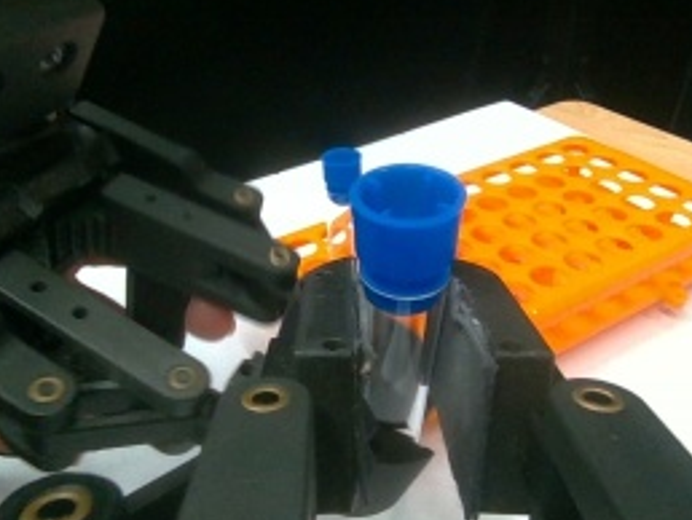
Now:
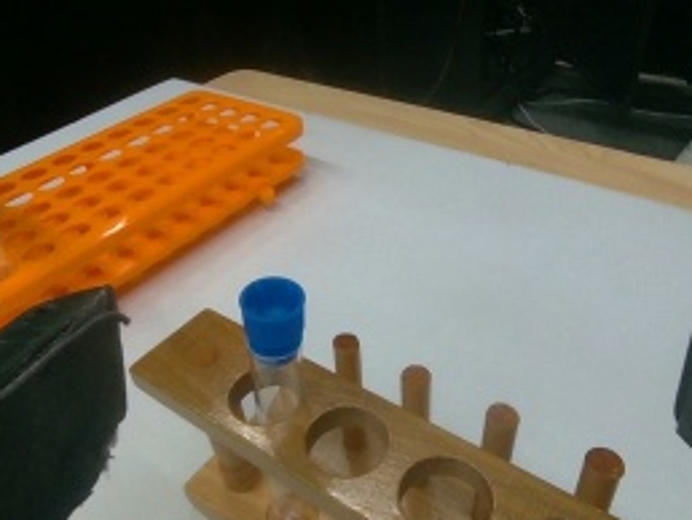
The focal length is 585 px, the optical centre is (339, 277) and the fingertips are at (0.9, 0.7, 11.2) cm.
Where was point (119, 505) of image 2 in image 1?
out of view
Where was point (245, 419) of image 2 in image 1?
out of view
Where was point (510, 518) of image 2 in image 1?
out of view
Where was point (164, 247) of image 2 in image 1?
[556, 345]
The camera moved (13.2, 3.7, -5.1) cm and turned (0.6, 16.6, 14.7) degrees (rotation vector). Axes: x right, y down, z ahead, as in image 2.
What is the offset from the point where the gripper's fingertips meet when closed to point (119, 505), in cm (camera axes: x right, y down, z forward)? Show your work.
Same point in image 1: out of view, so can't triangulate
Depth by eye ≈ 24.3 cm
Right of the camera = (x - centre x) · depth / focal length = (119 - 339) · 24.3 / 585 = -9.1 cm
Down from the camera = (y - centre y) · depth / focal length = (505 - 277) · 24.3 / 585 = 9.5 cm
From the fingertips = (right, down, depth) - fingertips = (-9.1, 9.5, 24.3) - (0.9, 0.7, 11.2) = (-10.0, 8.8, 13.1) cm
Would closing now pinch that exact spot? no
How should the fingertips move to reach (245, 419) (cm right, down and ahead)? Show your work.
Same point in image 1: out of view, so can't triangulate
Depth by eye ≈ 16.9 cm
Right of the camera = (x - centre x) · depth / focal length = (245 - 339) · 16.9 / 585 = -2.7 cm
Down from the camera = (y - centre y) · depth / focal length = (419 - 277) · 16.9 / 585 = 4.1 cm
From the fingertips = (right, down, depth) - fingertips = (-2.7, 4.1, 16.9) - (0.9, 0.7, 11.2) = (-3.6, 3.4, 5.7) cm
Would closing now pinch that exact spot? no
